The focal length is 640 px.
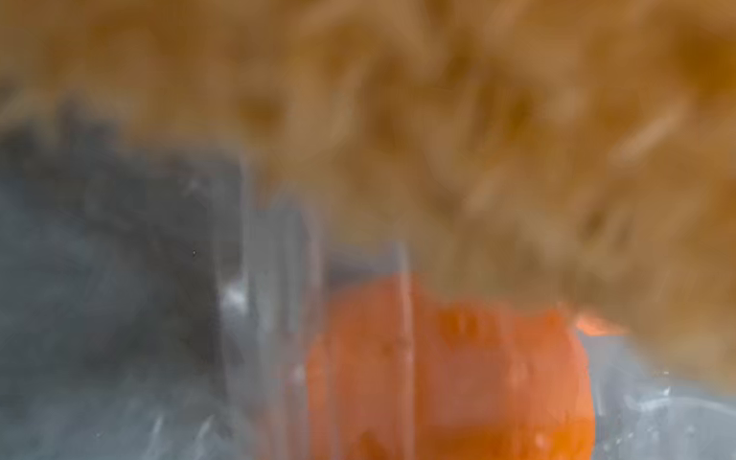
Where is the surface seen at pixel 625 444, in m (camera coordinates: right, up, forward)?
(0.082, -0.065, 0.198)

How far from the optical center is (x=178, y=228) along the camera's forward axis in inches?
5.22

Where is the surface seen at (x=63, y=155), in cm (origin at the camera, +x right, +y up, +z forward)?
(-4.6, 1.2, 12.4)

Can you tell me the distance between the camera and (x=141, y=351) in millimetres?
131

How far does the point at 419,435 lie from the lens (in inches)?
4.64

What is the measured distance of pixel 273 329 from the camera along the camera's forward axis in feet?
0.460

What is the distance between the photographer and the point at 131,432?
0.131m

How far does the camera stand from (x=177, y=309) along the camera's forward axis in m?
0.133

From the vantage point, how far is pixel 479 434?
11.5cm

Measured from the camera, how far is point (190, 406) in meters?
0.135

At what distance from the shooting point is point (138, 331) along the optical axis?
0.130 meters

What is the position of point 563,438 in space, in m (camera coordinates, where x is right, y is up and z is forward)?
(0.036, -0.036, 0.118)
